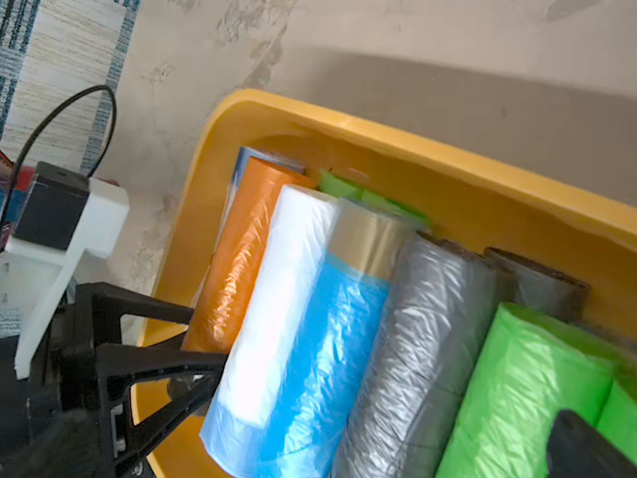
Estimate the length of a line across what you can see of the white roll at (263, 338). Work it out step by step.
Physical size ≈ 14.8 cm
Edge pixels: (221, 466), (312, 191)
Size in the image = √((312 − 221)² + (466 − 191)²) = 290 px
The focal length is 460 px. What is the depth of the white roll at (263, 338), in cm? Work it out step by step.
Depth = focal length × physical size / size in the image = 460 × 14.8 / 290 = 23.5 cm
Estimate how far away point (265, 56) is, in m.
0.432
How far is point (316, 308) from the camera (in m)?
0.226
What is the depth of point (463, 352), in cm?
18.0
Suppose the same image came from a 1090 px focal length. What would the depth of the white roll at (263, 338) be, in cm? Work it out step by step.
Depth = focal length × physical size / size in the image = 1090 × 14.8 / 290 = 55.6 cm
